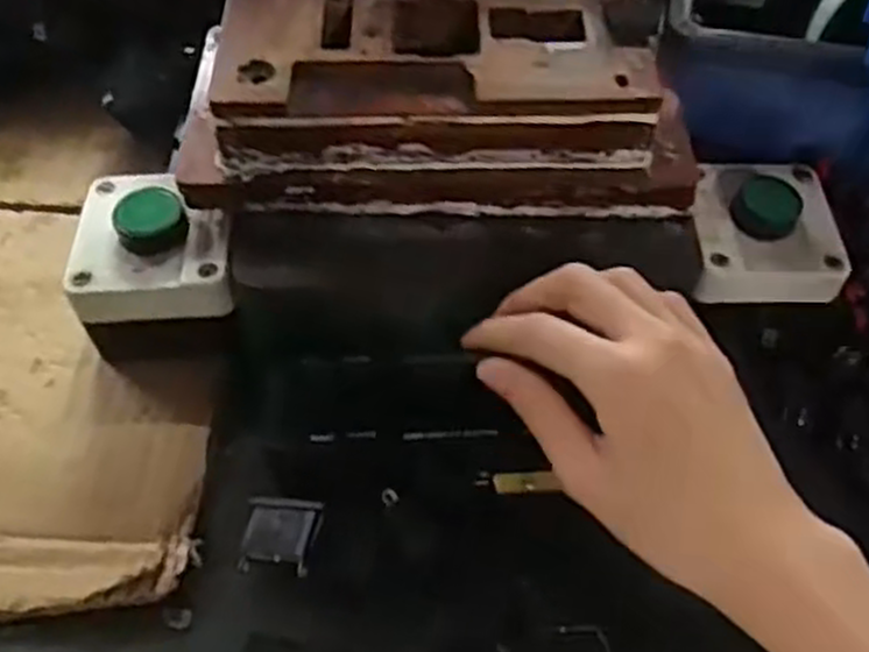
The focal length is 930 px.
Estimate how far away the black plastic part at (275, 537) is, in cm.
36.0
